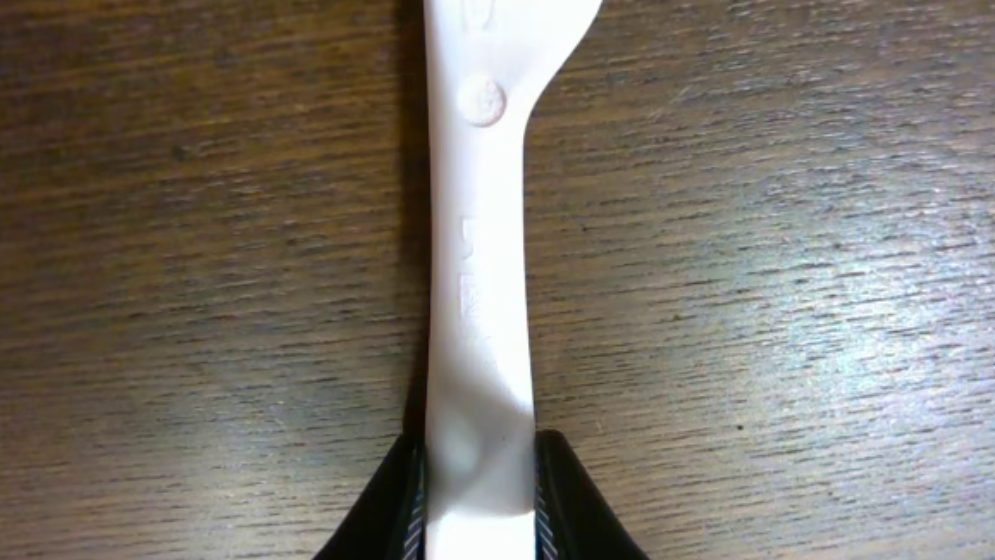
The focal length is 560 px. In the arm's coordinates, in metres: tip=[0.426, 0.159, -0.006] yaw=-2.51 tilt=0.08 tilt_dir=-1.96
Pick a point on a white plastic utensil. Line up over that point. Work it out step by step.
White plastic utensil: at (512, 2)
Where the gripper would land: (479, 463)
Error right in the picture ≈ 0.003 m
Error up in the picture ≈ 0.071 m
Picture right, in the arm's axes = (cos(yaw), sin(yaw)) = (cos(-2.51), sin(-2.51)) = (-0.807, -0.590)
Picture up, in the arm's axes = (-sin(yaw), cos(yaw)) = (0.590, -0.807)
Move = error right × picture right + error up × picture up = 0.003 × (-0.807, -0.590) + 0.071 × (0.590, -0.807) = (0.039, -0.059) m
New position = tip + move = (0.426, 0.159) + (0.039, -0.059) = (0.465, 0.100) m
Distance to move = √(0.039² + (-0.059)²) = 0.071 m
Lined up before moving (within 0.02 m)? 0.071 ≥ 0.02, so no
